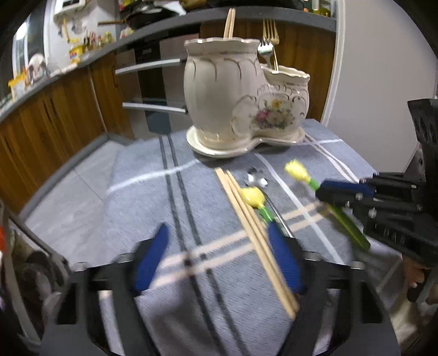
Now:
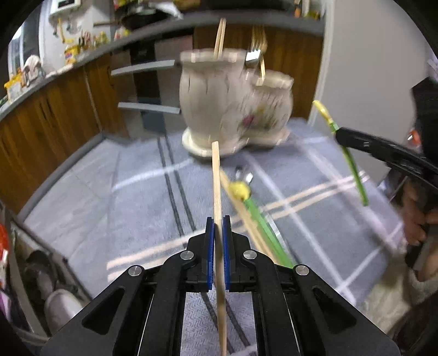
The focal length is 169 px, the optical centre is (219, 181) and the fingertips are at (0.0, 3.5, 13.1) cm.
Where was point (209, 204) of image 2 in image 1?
[216, 213]
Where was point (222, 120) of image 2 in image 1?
[233, 115]
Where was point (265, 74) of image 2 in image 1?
[279, 67]
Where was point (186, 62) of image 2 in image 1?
[192, 45]
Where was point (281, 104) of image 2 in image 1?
[298, 98]
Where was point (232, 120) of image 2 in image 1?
[244, 116]
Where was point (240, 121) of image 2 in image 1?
[253, 117]
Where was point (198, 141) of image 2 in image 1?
[204, 139]
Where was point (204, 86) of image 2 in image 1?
[212, 74]
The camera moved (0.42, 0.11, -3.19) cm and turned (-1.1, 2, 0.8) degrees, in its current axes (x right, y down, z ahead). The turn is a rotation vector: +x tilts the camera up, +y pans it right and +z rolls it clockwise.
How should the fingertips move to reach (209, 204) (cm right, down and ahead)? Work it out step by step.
In image 1: (216, 213)
Lens distortion: small
Corrected for the turn = (216, 213) rotated by (1.1, -2, -0.8) degrees = (211, 210)
Shift in y = 210 - 204 = 6 px, too small to triangulate
Estimated depth ≈ 19.8 cm
Right of the camera = (x - centre x) * depth / focal length = (209 - 219) * 19.8 / 169 = -1.2 cm
Down from the camera = (y - centre y) * depth / focal length = (204 - 181) * 19.8 / 169 = 2.7 cm
From the fingertips = (right, down, depth) - fingertips = (-1.2, 2.7, 19.8) - (0.0, 3.5, 13.1) = (-1.2, -0.8, 6.7) cm
Between the fingers? no
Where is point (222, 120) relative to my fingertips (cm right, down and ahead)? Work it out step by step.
In image 1: (233, 115)
Lens distortion: small
Corrected for the turn = (233, 115) rotated by (1.1, -2, -0.8) degrees = (226, 111)
Shift in y = 111 - 120 = -9 px, too small to triangulate
Estimated depth ≈ 20.2 cm
Right of the camera ≈ 0.4 cm
Down from the camera ≈ -7.5 cm
From the fingertips = (right, down, depth) - fingertips = (0.4, -7.5, 20.2) - (0.0, 3.5, 13.1) = (0.4, -11.0, 7.1) cm
Between the fingers? no
